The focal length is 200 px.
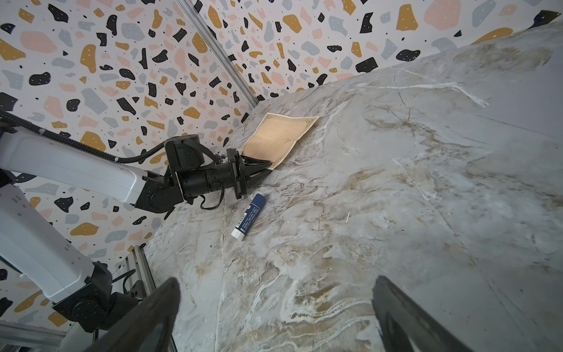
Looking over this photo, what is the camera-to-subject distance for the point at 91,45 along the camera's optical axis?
60.1 cm

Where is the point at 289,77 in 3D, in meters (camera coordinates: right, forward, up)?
(0.045, 0.738, 0.336)

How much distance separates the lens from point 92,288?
363mm

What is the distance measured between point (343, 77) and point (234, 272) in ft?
1.94

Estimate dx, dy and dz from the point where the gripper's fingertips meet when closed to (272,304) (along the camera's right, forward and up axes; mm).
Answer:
(-6, 194, -127)

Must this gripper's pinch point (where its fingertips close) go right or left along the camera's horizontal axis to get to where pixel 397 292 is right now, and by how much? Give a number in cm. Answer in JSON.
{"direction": "right", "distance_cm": 5.0}

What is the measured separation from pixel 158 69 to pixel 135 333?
84.9 centimetres

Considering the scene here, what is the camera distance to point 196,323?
1.137 feet

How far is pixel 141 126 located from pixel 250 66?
0.46 meters

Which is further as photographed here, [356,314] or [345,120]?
[345,120]

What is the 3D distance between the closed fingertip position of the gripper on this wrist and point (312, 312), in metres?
0.20

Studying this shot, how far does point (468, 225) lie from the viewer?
0.711 ft

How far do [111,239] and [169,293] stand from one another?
79.0 centimetres

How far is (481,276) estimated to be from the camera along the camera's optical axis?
18.8 cm

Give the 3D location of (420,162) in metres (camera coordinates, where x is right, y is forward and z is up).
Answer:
(0.212, 0.292, 0.016)

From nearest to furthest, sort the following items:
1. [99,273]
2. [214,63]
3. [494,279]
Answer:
[494,279] → [99,273] → [214,63]

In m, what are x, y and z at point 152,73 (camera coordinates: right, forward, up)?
(-0.442, 0.700, 0.334)

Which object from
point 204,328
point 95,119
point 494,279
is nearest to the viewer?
point 494,279

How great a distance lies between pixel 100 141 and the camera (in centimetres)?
63.3

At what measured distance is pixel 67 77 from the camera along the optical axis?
576 millimetres

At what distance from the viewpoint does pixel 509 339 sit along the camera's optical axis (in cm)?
15.9

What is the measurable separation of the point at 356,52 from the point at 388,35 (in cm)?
8.3

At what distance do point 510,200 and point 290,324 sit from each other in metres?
0.28

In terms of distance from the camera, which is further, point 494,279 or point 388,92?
point 388,92

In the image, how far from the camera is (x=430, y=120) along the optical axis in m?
0.33

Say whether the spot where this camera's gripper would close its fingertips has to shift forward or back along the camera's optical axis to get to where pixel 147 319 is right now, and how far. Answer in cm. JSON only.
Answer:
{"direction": "back", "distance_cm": 2.3}

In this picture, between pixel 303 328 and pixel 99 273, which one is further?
pixel 99 273
